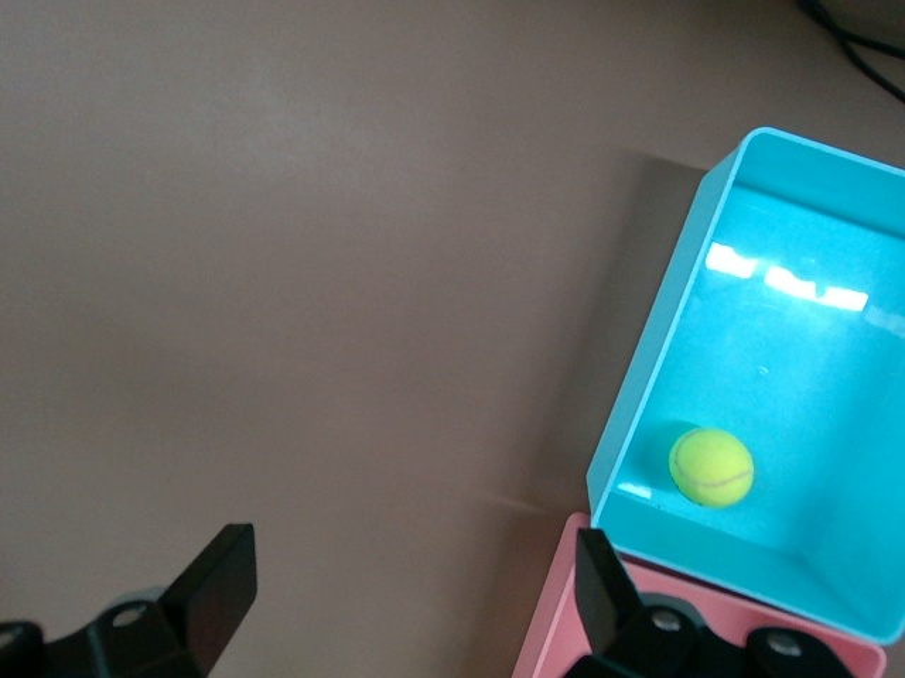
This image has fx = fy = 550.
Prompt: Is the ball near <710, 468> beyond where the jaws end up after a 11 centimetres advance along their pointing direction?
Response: Yes.

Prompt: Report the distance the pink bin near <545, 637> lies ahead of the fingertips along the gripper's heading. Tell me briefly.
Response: Roughly 24.0 centimetres.

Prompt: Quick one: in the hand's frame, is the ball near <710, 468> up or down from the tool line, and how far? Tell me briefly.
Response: The gripper should go 7.4 centimetres down.

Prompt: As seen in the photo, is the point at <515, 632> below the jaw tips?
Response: Yes.

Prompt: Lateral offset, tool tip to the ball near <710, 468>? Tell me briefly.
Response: Should be 21.9 centimetres right.

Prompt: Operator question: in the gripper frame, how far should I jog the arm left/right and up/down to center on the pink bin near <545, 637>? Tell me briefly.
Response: Shift 8.3 centimetres right and 20.2 centimetres down.

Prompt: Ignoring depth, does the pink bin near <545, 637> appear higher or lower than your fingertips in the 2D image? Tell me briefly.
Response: In the 2D image, the pink bin near <545, 637> appears lower than the fingertips.

